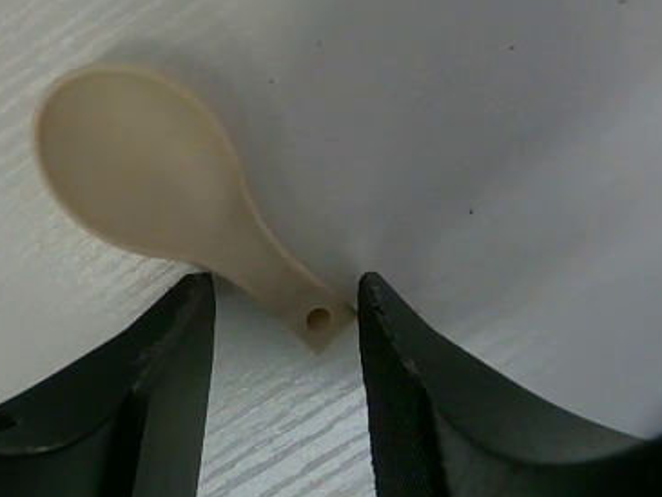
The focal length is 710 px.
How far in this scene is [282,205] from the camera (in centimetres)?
14.7

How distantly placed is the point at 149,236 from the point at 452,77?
0.227ft

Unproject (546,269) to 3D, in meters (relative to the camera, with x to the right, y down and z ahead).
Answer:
(0.045, 0.004, 0.152)

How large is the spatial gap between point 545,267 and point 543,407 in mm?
72

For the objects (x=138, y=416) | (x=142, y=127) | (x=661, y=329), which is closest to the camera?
(x=138, y=416)

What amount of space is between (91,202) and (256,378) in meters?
0.05

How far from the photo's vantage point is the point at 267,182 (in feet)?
0.48

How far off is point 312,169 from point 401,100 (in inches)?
0.89

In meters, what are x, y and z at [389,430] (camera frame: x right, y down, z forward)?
(0.008, 0.026, 0.106)

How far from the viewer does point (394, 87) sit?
0.14 meters

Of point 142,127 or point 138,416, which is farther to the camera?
point 142,127

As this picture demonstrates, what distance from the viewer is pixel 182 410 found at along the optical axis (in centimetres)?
10.9

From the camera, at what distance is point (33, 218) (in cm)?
14.7

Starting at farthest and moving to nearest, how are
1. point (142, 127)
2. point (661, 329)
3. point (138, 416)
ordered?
point (661, 329) > point (142, 127) > point (138, 416)

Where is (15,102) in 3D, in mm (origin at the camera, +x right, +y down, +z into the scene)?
(-65, -30, 140)

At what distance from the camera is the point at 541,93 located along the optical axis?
0.468 ft

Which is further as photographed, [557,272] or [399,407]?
[557,272]

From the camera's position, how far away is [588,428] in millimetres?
77

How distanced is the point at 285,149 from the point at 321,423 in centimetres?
6.2

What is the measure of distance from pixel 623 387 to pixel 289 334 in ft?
0.24

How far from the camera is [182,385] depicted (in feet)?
0.36

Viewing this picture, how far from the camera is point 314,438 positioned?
16.2cm

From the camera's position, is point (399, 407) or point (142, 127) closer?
point (399, 407)
